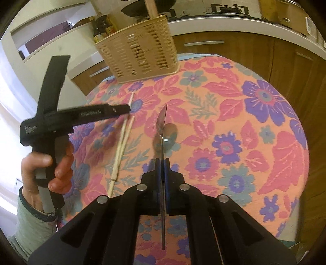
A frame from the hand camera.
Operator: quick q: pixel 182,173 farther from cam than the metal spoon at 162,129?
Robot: no
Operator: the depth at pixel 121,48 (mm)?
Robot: 230 millimetres
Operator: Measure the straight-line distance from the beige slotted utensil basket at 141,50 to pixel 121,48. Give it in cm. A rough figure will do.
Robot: 5 centimetres
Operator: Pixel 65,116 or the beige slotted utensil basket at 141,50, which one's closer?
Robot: pixel 65,116
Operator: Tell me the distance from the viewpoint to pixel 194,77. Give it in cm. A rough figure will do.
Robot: 24 centimetres
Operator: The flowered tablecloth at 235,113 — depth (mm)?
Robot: 166 millimetres
